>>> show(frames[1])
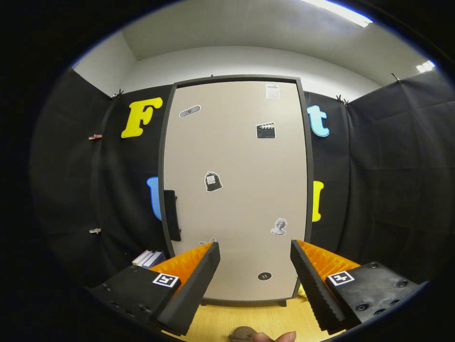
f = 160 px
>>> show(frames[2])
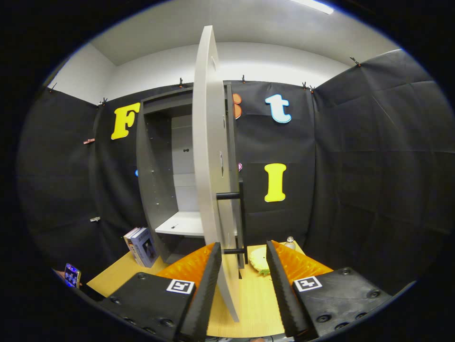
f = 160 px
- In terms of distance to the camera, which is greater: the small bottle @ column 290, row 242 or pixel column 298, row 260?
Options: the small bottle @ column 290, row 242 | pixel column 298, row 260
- the small bottle @ column 290, row 242
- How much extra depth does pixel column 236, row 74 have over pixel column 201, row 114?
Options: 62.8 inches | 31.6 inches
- 31.6 inches
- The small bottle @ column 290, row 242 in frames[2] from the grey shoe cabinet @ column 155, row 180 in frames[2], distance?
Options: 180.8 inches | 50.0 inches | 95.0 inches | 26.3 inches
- 26.3 inches
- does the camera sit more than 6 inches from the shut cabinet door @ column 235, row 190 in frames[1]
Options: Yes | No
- Yes
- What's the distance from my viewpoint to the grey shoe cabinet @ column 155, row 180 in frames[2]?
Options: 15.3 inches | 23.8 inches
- 23.8 inches
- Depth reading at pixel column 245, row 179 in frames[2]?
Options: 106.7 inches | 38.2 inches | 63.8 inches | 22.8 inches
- 38.2 inches
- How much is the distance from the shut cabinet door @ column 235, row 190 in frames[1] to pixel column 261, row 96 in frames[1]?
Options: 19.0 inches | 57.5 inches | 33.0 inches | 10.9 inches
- 10.9 inches
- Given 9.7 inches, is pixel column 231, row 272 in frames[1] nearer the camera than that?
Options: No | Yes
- No
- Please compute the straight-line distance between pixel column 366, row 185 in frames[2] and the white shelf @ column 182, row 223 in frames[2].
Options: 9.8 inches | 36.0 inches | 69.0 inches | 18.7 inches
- 36.0 inches
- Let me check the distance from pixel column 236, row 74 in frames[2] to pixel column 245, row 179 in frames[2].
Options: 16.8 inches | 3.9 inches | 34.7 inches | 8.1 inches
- 34.7 inches
